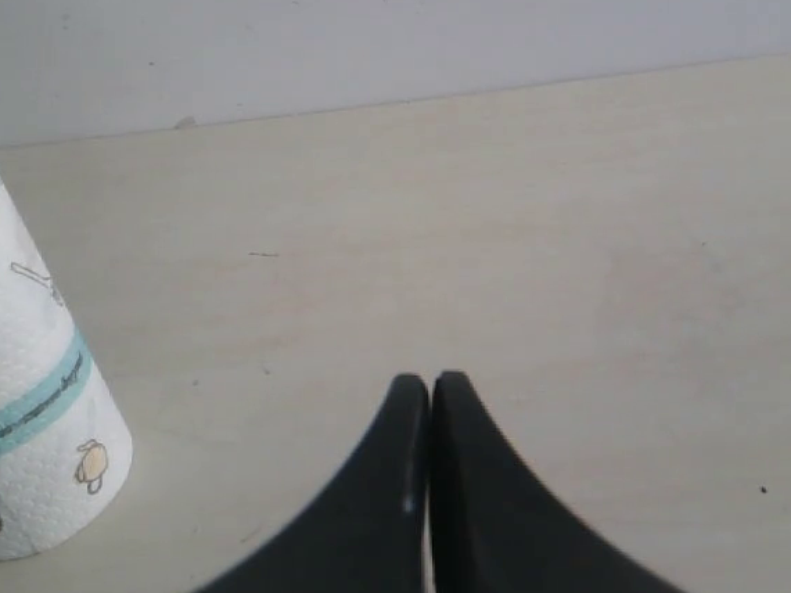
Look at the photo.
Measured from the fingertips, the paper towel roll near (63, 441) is 242 millimeters away.
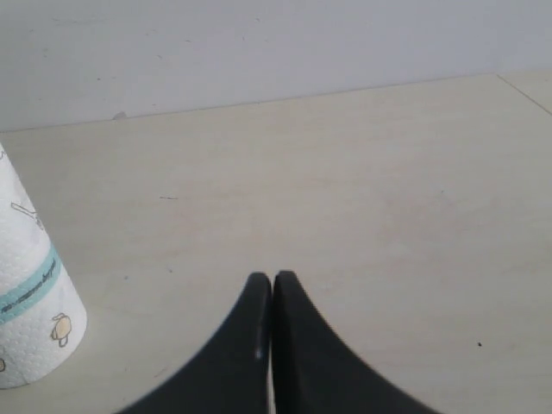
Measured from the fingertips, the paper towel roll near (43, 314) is 242 millimeters away.
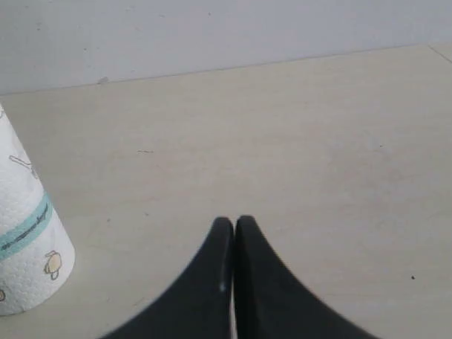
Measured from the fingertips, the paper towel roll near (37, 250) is 241 millimeters away.
